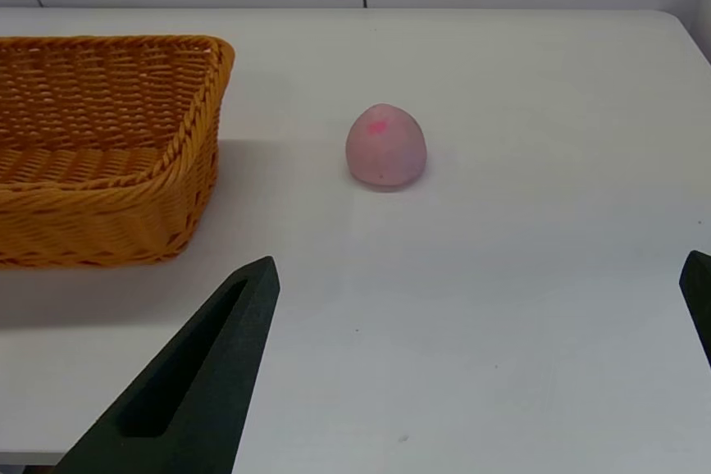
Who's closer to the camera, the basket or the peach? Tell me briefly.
That would be the basket.
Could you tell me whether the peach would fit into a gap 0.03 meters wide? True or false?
false
